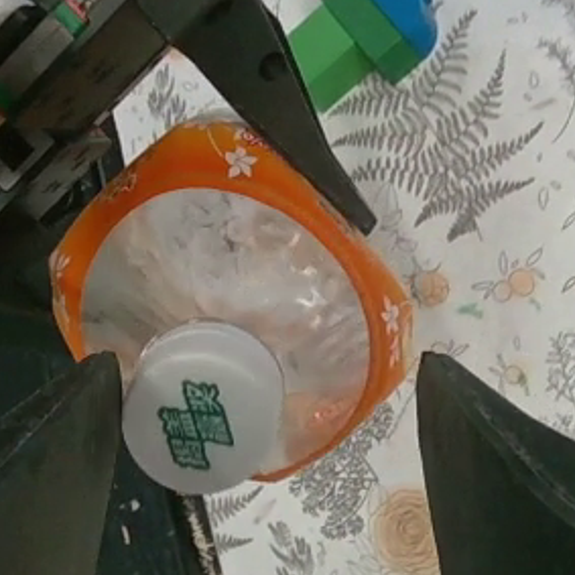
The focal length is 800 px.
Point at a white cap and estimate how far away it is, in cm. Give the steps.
Position in the image: (206, 395)
Edge pixels: (203, 322), (203, 492)
Apparent size = 492 - 322 = 170 px
Real size: about 3.2 cm
Distance = focal length * real size / apparent size = 800 * 3.2 / 170 = 15.1 cm
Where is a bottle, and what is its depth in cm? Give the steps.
Position in the image: (228, 228)
Edge pixels: (104, 189), (336, 444)
Apparent size = sqrt((336 - 104)^2 + (444 - 189)^2) = 345 px
Real size: about 8.7 cm
Distance = focal length * real size / apparent size = 800 * 8.7 / 345 = 20.2 cm
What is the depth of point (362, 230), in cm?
25.2
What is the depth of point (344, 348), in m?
0.195
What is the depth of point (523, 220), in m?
0.378
